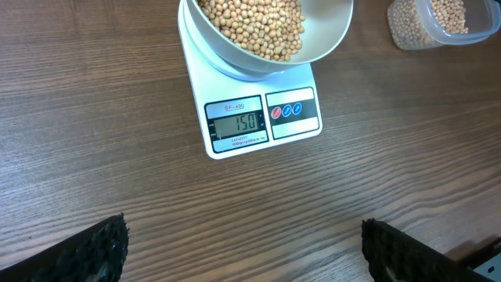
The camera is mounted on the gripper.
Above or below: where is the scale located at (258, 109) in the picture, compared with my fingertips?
above
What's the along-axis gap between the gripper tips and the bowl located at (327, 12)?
0.239 metres
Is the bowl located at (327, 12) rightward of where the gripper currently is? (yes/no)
yes
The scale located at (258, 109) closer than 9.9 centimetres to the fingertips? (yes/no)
no
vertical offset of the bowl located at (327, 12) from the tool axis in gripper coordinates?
up by 0.077 metres
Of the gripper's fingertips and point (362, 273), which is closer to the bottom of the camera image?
point (362, 273)
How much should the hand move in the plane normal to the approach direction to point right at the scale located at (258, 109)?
right by 0.008 metres; down by 0.024 metres
